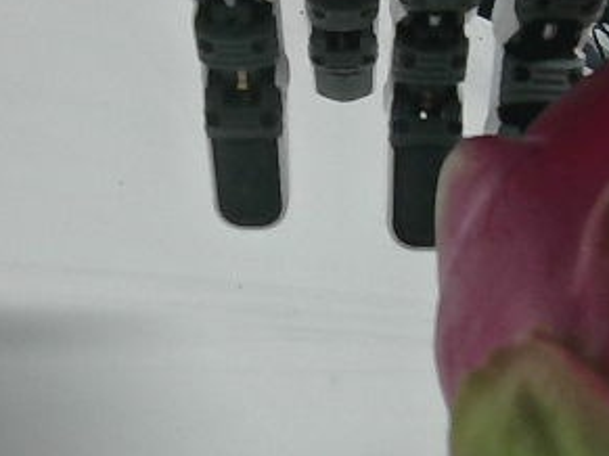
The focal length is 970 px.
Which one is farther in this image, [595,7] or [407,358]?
[407,358]

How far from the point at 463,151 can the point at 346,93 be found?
9.9 cm

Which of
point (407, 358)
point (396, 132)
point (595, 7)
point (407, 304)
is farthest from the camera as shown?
point (407, 304)

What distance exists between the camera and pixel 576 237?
0.111 m

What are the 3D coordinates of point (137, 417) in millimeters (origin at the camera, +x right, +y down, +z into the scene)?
(-58, 66, 340)

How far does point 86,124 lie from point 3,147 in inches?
1.99

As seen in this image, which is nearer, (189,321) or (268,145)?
(268,145)

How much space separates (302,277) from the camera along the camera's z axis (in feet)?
1.497

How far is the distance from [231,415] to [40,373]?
0.077 m

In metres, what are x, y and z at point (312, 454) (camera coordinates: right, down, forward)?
(0.003, 0.089, 0.383)

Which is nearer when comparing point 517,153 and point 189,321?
point 517,153

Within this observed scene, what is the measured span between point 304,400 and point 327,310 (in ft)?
0.204

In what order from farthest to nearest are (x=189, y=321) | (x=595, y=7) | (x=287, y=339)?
(x=287, y=339)
(x=189, y=321)
(x=595, y=7)

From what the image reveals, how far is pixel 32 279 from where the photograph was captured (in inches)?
13.83

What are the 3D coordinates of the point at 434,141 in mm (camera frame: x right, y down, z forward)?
(28, -19, 208)

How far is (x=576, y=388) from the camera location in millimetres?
104

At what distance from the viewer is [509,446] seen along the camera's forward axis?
109 mm

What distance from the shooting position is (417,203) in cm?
21.5

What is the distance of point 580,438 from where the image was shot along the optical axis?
0.103 m

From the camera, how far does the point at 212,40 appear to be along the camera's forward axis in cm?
18.1

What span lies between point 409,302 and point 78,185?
186mm

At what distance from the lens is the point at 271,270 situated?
44.3 cm
